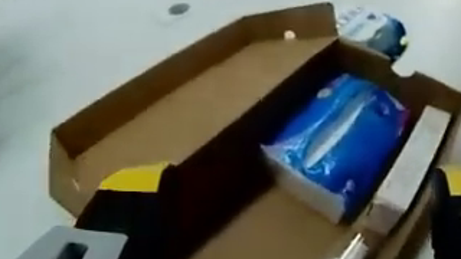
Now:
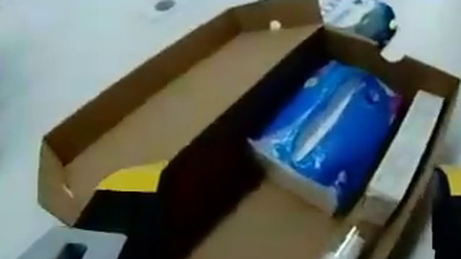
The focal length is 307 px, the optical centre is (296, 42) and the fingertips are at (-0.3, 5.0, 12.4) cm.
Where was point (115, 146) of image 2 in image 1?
[125, 142]
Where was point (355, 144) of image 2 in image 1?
[363, 155]
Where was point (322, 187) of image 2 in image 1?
[330, 193]
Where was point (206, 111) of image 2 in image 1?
[219, 115]
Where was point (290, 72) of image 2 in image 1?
[303, 82]
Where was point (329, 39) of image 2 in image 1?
[342, 52]
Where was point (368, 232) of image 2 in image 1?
[371, 240]
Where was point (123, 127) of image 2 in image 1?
[134, 125]
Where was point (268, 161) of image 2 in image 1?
[279, 167]
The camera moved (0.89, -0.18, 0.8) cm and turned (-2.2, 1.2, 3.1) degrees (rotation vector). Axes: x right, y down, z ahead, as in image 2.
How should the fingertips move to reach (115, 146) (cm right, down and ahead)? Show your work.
Same point in image 1: (125, 142)
Lens distortion: too large to triangulate
Depth ≈ 24.3 cm
Right of the camera ≈ -17.2 cm
Down from the camera ≈ 9.9 cm
From the fingertips = (right, down, depth) - fingertips = (-17.2, 9.9, 24.3) - (-0.3, 5.0, 12.4) = (-16.9, 4.9, 11.9) cm
If I closed now, would that point be between the fingertips? no
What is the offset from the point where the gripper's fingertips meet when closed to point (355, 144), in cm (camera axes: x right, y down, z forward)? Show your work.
Same point in image 1: (363, 155)
Lens distortion: small
Corrected for the turn = (363, 155) rotated by (2.2, -1.2, -3.1) degrees = (361, 138)
Disparity in x = 361 - 355 = 6 px, too small to triangulate
Depth ≈ 24.9 cm
Right of the camera ≈ 5.0 cm
Down from the camera ≈ 8.7 cm
From the fingertips = (right, down, depth) - fingertips = (5.0, 8.7, 24.9) - (-0.3, 5.0, 12.4) = (5.3, 3.7, 12.5) cm
If I closed now, would that point be between the fingertips? no
